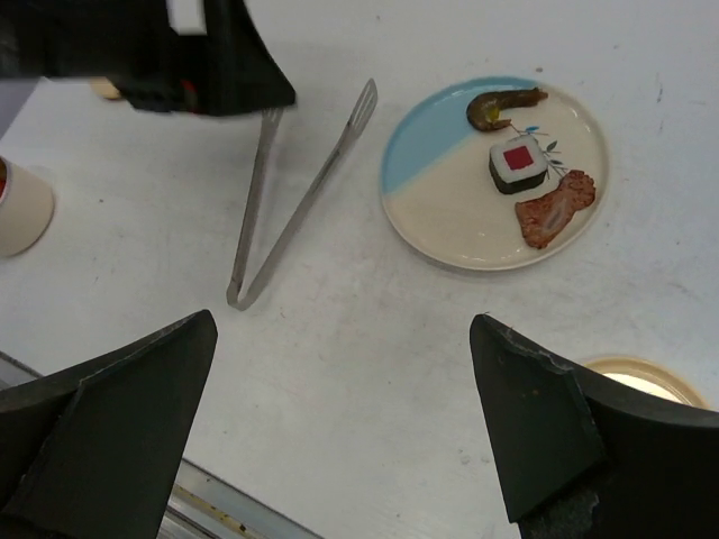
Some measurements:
Operator: If the camera rolled a half turn around its lens axis, which side of the image would the sushi roll be on, left or right?
1) right
2) left
Robot: 2
Operator: Which direction, left or right, do you sweep the sushi roll to get it farther from the gripper, as the camera sees it?
1) right
2) left
Robot: 1
Operator: A puck slides from the shrimp horizontally toward the right border of the image. Will it go over the image's central vertical line?
1) yes
2) no
Robot: 2
Operator: If the image were rotated 180 degrees, which side would the shrimp be on, left or right?
1) left
2) right
Robot: 1
